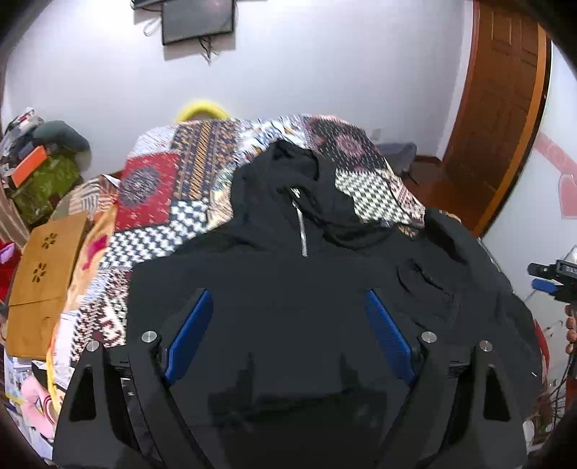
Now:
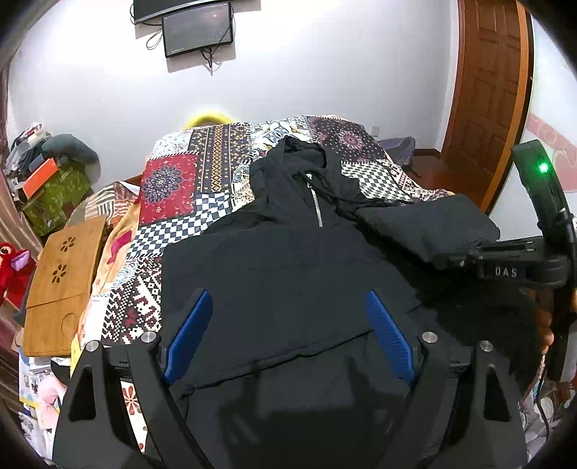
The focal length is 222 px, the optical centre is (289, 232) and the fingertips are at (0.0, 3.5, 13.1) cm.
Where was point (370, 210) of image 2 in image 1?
[364, 236]
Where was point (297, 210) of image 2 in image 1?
[278, 233]
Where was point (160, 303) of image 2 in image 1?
[126, 328]
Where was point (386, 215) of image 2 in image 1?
[382, 243]
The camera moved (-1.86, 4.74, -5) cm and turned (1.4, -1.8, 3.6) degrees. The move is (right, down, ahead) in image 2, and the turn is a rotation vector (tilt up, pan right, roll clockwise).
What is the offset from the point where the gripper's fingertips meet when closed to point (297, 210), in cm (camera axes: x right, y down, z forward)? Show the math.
Same point in image 1: (278, 233)
Lens distortion: small
With the camera's turn undone = (278, 233) rotated by (-1.4, 1.8, -3.6) degrees = (285, 239)
Disparity in y = 239 - 210 = 29 px
Pixels from centre = 239 - 232 = 7 px
Depth = (focal length * move down - pixels from centre * move ahead) / disparity = (222 * 4.74 - 7 * (-5)) / 29 = (1052.28 - (-35)) / 29 = 1087.28 / 29 = 37.5 cm
Right of the camera = (x - centre x) * depth / focal length = (297 - 289) * 37.5 / 222 = 1.4 cm
Down from the camera = (y - centre y) * depth / focal length = (210 - 232) * 37.5 / 222 = -3.7 cm
From the fingertips = (right, down, depth) - fingertips = (1.4, -3.7, 37.5) - (0.0, 3.5, 13.1) = (1.4, -7.2, 24.4) cm
Would the fingertips close on that exact spot? no
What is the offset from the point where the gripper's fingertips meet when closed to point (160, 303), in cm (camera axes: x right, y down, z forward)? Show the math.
Same point in image 1: (126, 328)
Lens distortion: too large to triangulate
Depth ≈ 28.2 cm
Right of the camera ≈ -19.5 cm
Down from the camera ≈ 10.8 cm
From the fingertips = (right, down, depth) - fingertips = (-19.5, 10.8, 28.2) - (0.0, 3.5, 13.1) = (-19.5, 7.3, 15.1) cm
Would the fingertips close on that exact spot? no
